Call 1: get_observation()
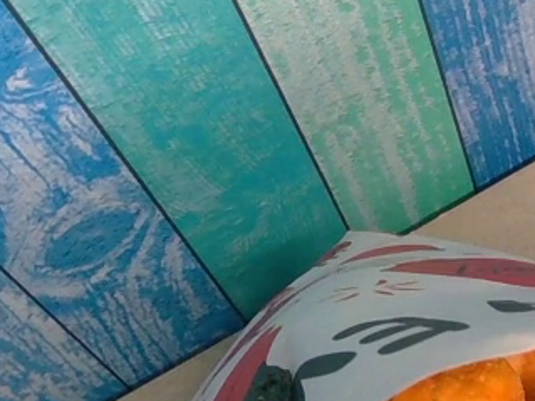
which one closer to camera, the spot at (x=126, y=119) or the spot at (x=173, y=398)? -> the spot at (x=126, y=119)
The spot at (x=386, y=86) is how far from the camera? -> 39.3 centimetres
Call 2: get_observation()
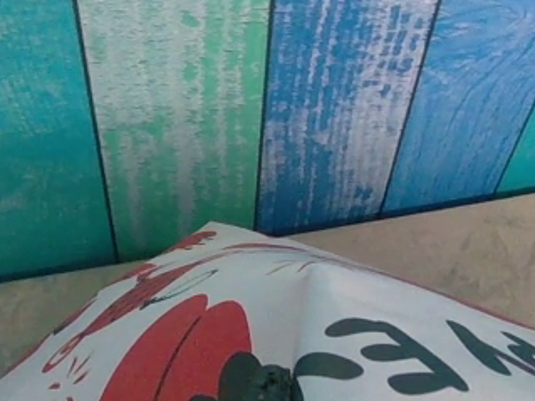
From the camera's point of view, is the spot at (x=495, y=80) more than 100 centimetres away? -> no
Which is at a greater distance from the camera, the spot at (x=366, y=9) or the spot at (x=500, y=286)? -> the spot at (x=500, y=286)
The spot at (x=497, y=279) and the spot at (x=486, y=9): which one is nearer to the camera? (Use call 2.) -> the spot at (x=486, y=9)
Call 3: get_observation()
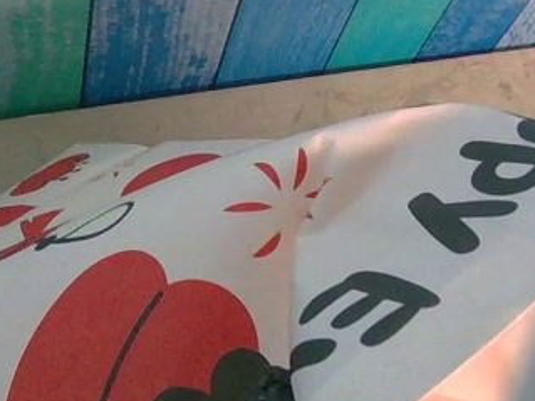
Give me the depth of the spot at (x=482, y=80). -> 54.2 centimetres
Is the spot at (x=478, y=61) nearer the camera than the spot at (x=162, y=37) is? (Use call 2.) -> no
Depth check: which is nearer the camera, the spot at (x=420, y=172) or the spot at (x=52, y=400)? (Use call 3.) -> the spot at (x=420, y=172)
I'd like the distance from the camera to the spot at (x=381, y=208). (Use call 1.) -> 44.9 centimetres
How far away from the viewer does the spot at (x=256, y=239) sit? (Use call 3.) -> 13.5 centimetres
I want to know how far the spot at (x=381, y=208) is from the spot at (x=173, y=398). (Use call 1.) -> 18.6 centimetres
